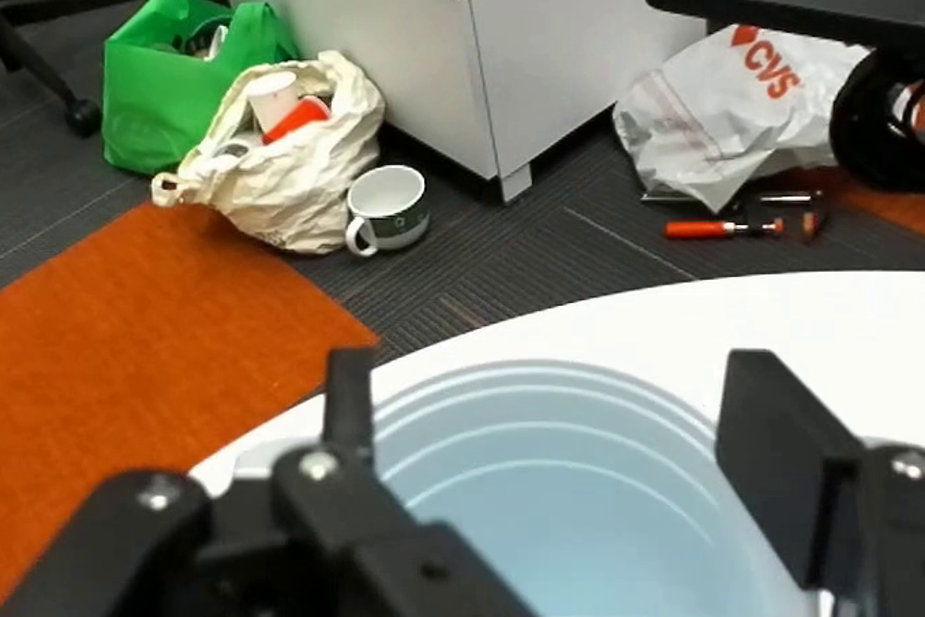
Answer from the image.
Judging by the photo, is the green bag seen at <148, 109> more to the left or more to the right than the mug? left
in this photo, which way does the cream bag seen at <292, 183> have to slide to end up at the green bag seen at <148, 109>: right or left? left
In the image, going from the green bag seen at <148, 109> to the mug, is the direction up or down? down
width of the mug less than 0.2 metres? Yes
